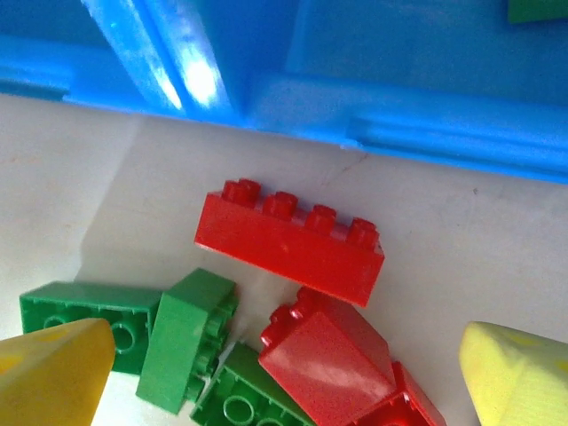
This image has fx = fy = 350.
The distance from the camera to the red four-stud brick @ [288, 240] comes out to 4.6 in.
The vector from the point at [248, 140] to the red four-stud brick @ [288, 240] has a length of 2.0 in.
From where the picture was taken, the point at [386, 249] is about 5.6 in away.
Between the point at [551, 157] and the point at [276, 266], the more distant from the lens is the point at [276, 266].
The camera sees the point at [248, 140] at a depth of 5.7 in.
Out of the point at [295, 14] and the point at [66, 262], the one further from the camera is the point at [66, 262].
From where the picture was taken, the point at [121, 270] is about 6.6 in away.
